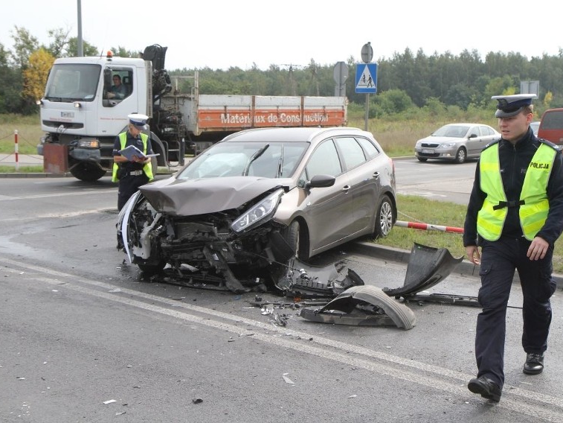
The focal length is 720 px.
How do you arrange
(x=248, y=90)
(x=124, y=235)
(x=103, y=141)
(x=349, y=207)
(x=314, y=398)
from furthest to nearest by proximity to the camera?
(x=248, y=90), (x=103, y=141), (x=349, y=207), (x=124, y=235), (x=314, y=398)

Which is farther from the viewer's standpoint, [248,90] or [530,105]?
[248,90]

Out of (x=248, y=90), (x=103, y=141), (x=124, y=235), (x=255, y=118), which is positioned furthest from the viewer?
(x=248, y=90)

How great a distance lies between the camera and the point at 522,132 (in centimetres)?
459

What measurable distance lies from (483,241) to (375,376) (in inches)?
46.1

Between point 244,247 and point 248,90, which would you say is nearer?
point 244,247

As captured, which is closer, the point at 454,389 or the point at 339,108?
the point at 454,389

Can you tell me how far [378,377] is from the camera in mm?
4900

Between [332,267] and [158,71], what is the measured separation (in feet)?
42.3

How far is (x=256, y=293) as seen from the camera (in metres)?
7.20

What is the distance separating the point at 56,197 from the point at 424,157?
17171 mm

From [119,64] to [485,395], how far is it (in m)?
14.9

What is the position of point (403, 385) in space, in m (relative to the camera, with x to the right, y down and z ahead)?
(0.81, 1.15, 4.76)

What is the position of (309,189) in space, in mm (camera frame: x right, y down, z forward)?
(319, -247, 8116)

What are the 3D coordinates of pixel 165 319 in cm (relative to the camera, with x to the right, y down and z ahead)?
(-101, 94, 630)

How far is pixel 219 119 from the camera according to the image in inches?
787

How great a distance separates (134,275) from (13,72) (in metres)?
58.1

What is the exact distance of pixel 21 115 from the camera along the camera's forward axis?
2291 inches

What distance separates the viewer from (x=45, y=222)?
38.4 ft

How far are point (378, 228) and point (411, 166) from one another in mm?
17075

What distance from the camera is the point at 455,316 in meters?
6.51

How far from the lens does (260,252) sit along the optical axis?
7141mm

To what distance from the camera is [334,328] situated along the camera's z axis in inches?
239
